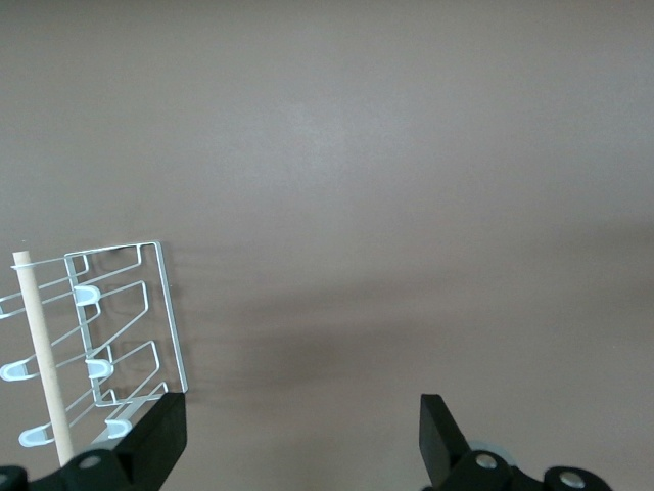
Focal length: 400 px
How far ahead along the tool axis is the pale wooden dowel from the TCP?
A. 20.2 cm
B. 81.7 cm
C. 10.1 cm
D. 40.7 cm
A
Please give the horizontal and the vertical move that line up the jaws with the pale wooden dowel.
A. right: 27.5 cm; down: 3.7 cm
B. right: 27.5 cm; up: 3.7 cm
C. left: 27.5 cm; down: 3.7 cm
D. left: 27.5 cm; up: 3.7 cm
D
